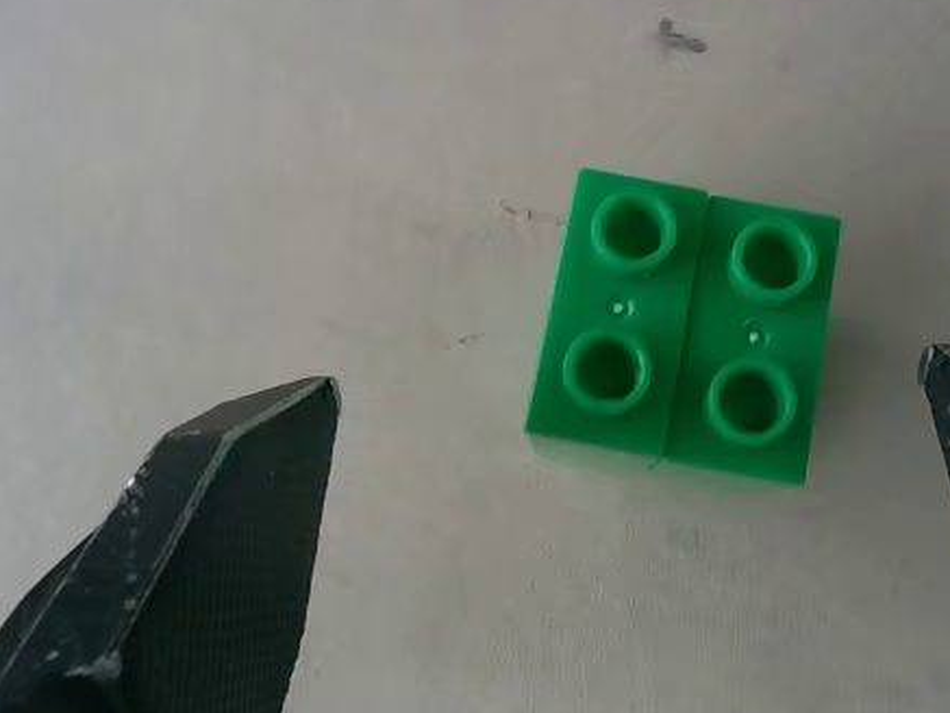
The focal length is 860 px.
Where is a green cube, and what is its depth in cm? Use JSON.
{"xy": [681, 355], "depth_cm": 10.2}
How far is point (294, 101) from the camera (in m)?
0.135
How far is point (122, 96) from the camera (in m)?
0.136
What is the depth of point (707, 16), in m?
0.138
